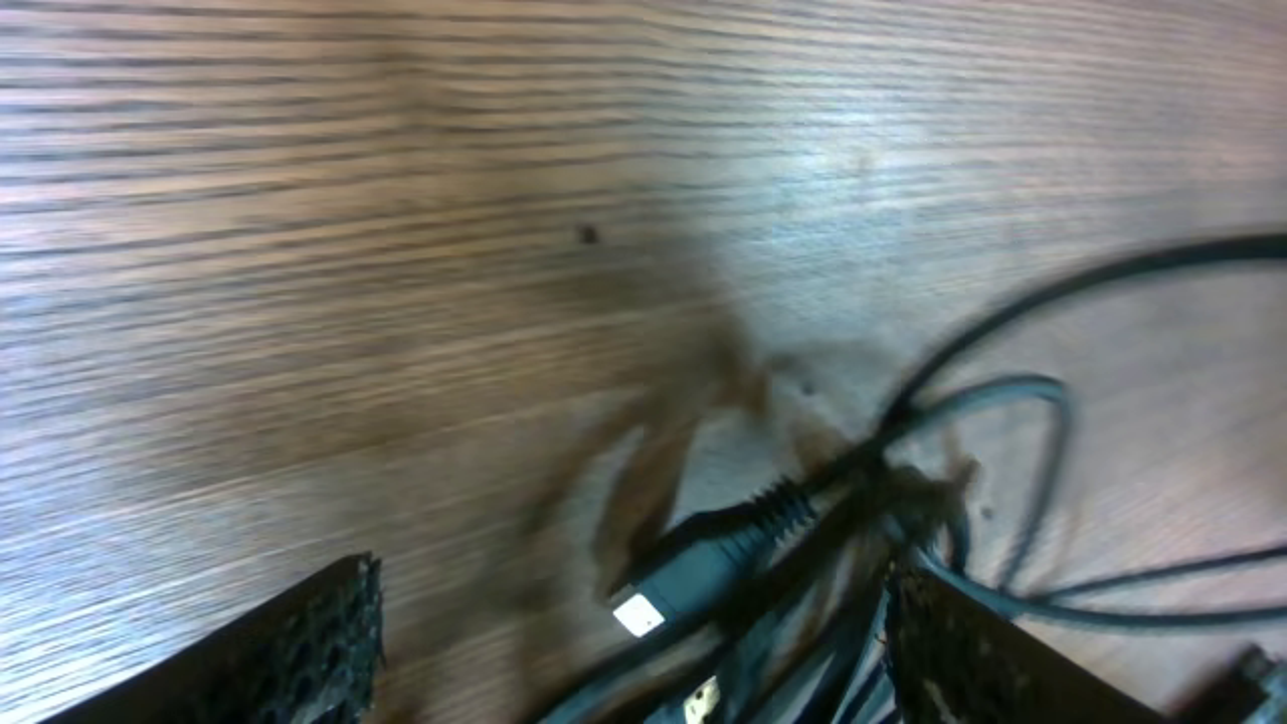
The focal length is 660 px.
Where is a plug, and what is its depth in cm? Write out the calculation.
Location: (720, 544)
Edge pixels: (683, 522), (734, 584)
Apparent size = √((734 - 683)² + (584 - 522)²) = 80 px
Physical size ≈ 1.8 cm
Depth = focal length · physical size / apparent size = 660 · 1.8 / 80 = 14.8 cm
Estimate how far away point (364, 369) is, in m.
0.113
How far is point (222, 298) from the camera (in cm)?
9.9
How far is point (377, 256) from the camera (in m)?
0.108
